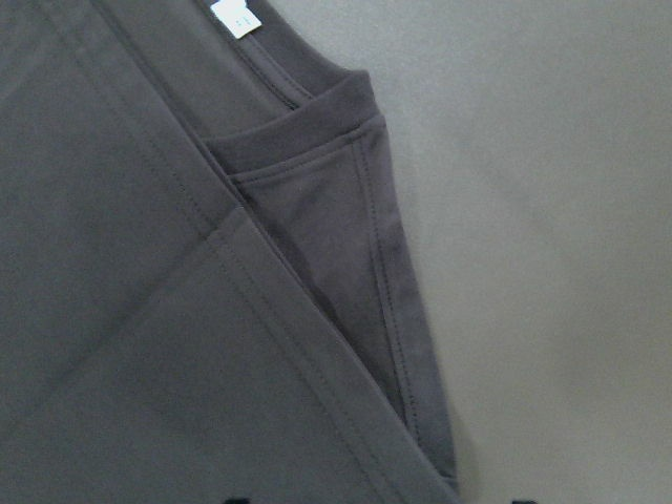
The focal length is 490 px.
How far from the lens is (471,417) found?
7.01 inches

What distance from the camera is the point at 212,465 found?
7.37 inches

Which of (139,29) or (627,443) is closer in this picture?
(627,443)

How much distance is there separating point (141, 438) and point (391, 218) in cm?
13.1

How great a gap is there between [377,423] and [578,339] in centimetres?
7.9

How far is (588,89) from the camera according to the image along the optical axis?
18.0 centimetres

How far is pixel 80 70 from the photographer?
206mm

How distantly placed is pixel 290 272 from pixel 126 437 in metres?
0.093

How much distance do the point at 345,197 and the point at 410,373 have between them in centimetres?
7.1

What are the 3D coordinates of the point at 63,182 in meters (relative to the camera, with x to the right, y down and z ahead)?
(-0.115, -0.029, 0.204)

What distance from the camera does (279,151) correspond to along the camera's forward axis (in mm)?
192

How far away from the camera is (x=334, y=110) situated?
190mm

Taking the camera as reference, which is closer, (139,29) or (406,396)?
(406,396)

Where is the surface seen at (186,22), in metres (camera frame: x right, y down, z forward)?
(-0.063, -0.095, 0.201)

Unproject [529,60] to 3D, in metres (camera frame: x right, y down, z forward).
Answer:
(0.073, -0.072, 0.184)

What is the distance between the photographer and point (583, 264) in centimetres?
17.7

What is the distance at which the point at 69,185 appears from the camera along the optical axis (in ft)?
0.669

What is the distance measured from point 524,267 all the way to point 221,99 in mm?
136

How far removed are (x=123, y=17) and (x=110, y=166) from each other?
0.211 feet

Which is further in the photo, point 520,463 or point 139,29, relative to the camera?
point 139,29

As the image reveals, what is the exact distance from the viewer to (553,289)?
0.581ft
